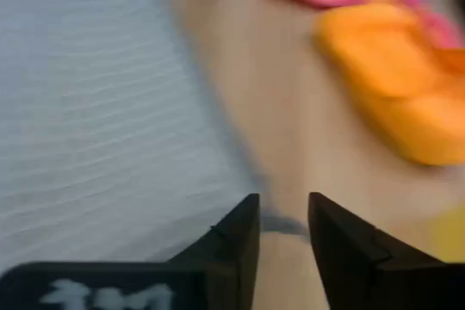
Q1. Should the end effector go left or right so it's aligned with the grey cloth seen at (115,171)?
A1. left

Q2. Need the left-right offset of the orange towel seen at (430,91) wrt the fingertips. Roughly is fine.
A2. right 13 centimetres

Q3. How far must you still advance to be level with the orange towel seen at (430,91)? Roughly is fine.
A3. about 13 centimetres

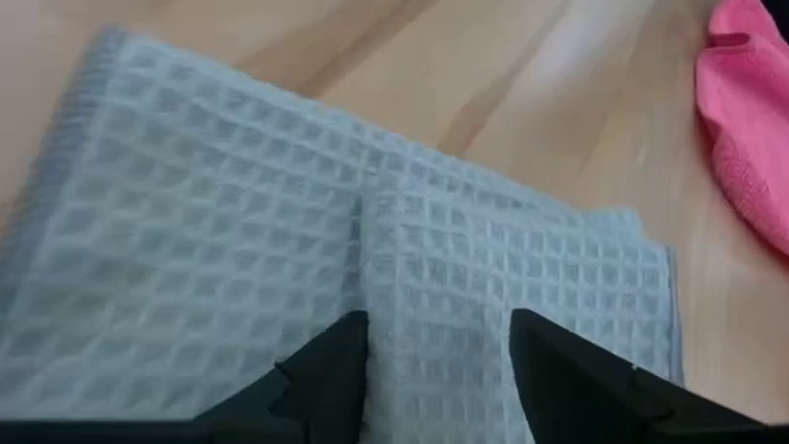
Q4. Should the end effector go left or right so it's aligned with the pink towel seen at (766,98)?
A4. right

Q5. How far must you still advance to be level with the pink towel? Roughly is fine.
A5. about 23 centimetres

